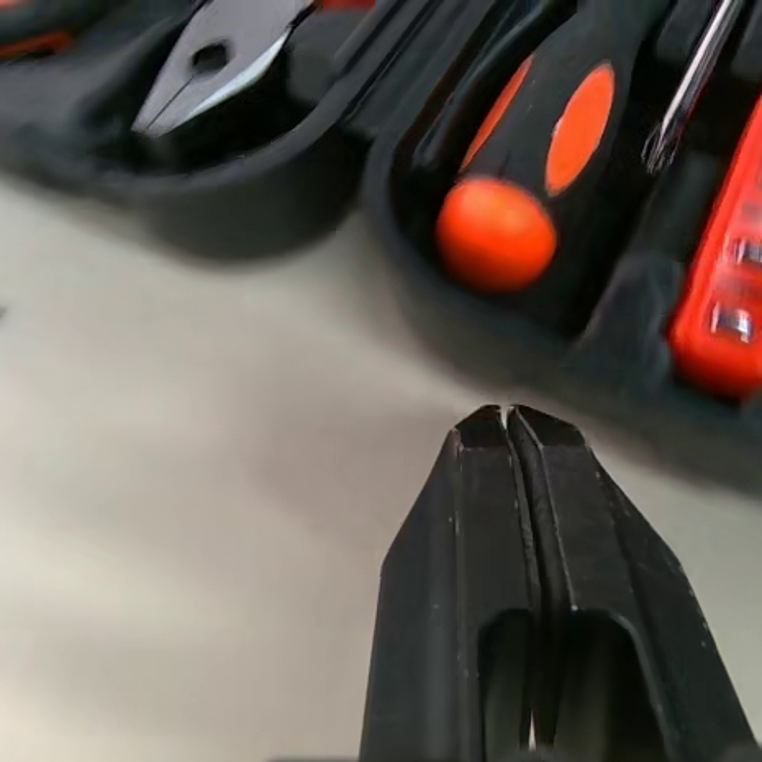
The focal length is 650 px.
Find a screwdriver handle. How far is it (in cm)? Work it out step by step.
Pixel: (536, 163)
Edges: (493, 108), (609, 161)
Size in pixels = √((609 − 493)² + (161 − 108)²) = 128 px
True size ≈ 2.2 cm
Distance = focal length × true size ÷ size in pixels = 650 × 2.2 ÷ 128 = 11.2 cm
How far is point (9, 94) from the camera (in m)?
0.12
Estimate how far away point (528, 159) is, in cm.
10.7
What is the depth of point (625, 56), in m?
0.12
